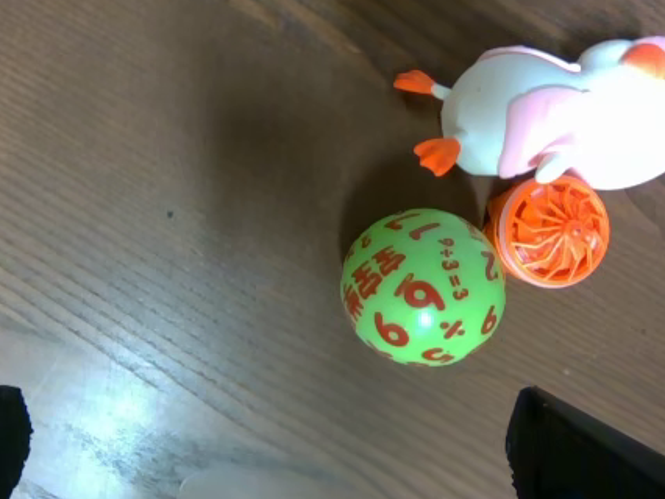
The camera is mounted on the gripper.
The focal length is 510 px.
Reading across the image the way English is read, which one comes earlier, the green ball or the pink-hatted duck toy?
the green ball
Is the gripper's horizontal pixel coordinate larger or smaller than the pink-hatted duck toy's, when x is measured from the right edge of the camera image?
larger
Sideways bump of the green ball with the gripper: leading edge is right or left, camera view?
right
